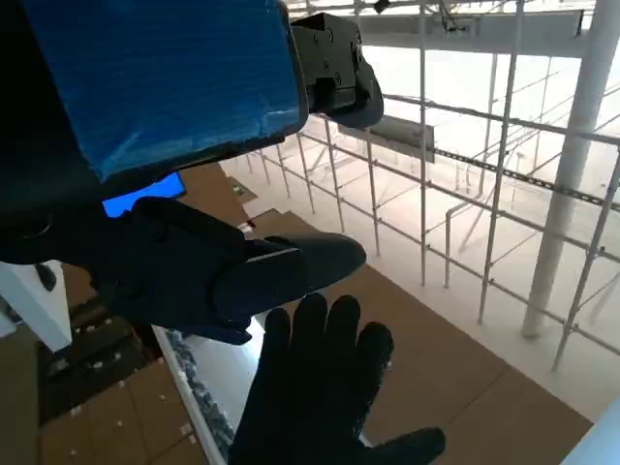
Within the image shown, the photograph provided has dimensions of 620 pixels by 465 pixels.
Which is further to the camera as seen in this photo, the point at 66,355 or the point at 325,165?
the point at 325,165

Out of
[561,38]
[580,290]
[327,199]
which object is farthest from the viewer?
[327,199]

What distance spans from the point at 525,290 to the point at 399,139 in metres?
1.509

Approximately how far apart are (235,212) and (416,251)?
1672 millimetres

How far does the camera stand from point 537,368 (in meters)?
2.576

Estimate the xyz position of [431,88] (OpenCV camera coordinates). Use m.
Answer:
(0.877, -1.047, 2.704)

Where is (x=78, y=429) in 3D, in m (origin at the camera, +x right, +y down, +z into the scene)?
(-1.370, 1.160, 2.239)

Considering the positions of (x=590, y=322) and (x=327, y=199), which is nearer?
(x=590, y=322)

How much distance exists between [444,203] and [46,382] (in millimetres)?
3246

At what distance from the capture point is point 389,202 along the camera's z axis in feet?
11.679

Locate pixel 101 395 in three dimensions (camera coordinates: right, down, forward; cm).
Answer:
(-134.6, 104.2, 243.7)

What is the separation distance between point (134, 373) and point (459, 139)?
9.343ft

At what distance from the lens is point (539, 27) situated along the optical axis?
1988 millimetres

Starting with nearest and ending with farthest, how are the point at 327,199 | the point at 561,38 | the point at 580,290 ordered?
1. the point at 561,38
2. the point at 580,290
3. the point at 327,199

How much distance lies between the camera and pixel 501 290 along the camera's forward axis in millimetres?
2924

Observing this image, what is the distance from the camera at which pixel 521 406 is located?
81.85 inches

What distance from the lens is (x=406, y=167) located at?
10.907ft

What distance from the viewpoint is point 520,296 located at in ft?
9.305

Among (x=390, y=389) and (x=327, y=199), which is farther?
(x=327, y=199)

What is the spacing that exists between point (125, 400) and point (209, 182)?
6.083ft

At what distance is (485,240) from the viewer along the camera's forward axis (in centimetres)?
303.0

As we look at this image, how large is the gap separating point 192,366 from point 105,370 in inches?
23.04

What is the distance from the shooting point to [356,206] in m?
3.784
